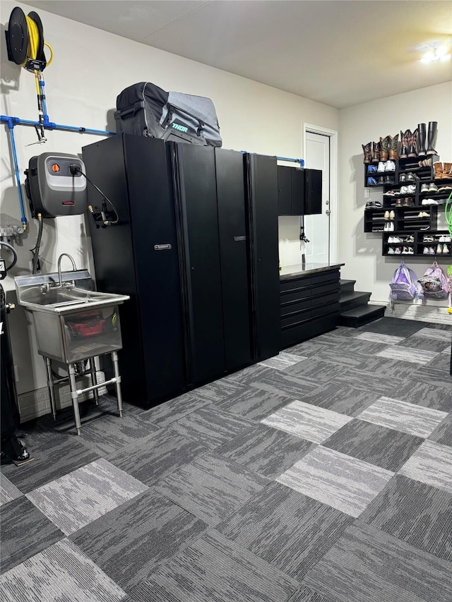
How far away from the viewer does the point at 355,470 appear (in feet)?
7.43

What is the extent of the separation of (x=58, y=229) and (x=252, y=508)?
7.70 feet

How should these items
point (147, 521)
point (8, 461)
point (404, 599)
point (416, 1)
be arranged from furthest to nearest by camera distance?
point (416, 1), point (8, 461), point (147, 521), point (404, 599)

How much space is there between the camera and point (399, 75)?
4582 mm

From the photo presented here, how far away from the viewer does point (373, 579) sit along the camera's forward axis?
5.17 feet

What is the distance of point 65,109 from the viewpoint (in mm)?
3066

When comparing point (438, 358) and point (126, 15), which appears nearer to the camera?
point (126, 15)

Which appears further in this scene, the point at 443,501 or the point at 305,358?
the point at 305,358

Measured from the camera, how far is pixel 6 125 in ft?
9.13

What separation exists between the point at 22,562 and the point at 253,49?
4046mm

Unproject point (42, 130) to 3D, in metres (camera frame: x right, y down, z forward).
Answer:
(-1.26, -1.17, 2.84)

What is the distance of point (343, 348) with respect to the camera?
4.34 metres

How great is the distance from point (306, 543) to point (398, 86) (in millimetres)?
5178

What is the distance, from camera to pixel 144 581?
161 centimetres

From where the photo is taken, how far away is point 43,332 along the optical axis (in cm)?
277

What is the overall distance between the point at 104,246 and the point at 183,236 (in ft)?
1.97

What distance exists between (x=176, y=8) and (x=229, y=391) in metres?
2.87

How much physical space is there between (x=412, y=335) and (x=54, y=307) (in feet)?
12.8

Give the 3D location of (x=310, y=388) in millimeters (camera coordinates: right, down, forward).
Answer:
(687, 713, 3377)

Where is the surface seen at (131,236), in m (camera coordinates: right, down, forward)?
(-0.66, -0.45, 2.88)

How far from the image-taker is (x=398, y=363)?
12.7 ft

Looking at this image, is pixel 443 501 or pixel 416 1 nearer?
pixel 443 501

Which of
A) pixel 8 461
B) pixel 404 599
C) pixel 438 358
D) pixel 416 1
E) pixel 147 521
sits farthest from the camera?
pixel 438 358
